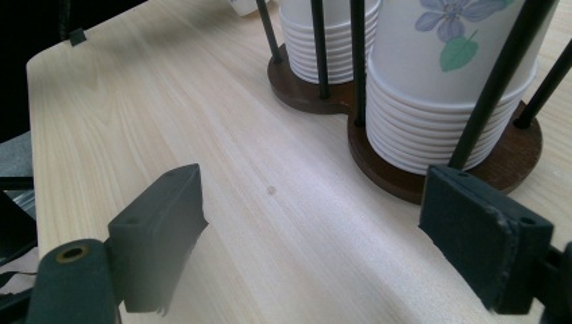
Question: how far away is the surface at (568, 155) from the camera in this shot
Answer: Somewhere near 16.4 cm.

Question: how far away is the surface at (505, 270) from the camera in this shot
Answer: Somewhere near 6.5 cm.

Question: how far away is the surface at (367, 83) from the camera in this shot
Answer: Somewhere near 15.5 cm.

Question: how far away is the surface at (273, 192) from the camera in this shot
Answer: Somewhere near 18.9 cm.

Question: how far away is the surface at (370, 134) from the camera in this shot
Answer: Somewhere near 17.6 cm.

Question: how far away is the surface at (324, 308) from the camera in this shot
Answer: Somewhere near 14.3 cm.

